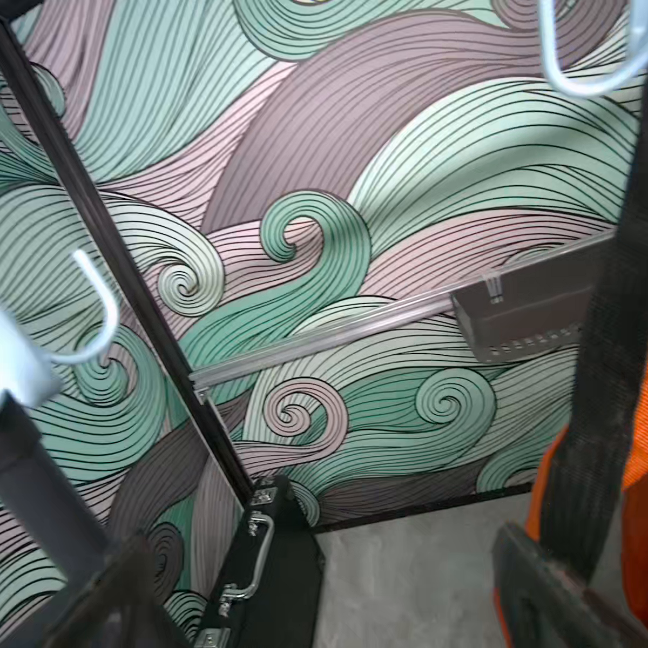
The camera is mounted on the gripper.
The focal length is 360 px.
Operator question: is the hanging strap near (616, 335) on the right of the gripper?

Yep

Could you estimate how far the hanging strap near (616, 335) is from the camera? Round it. Answer in a sentence.

Along the camera's viewing axis, the hanging strap near (616, 335) is 12 centimeters out.

I want to point straight at the hanging strap near (616, 335). In my camera view, up or down? Answer in a sentence.

From the wrist cam's viewpoint, getting the tool on the hanging strap near (616, 335) means going up.

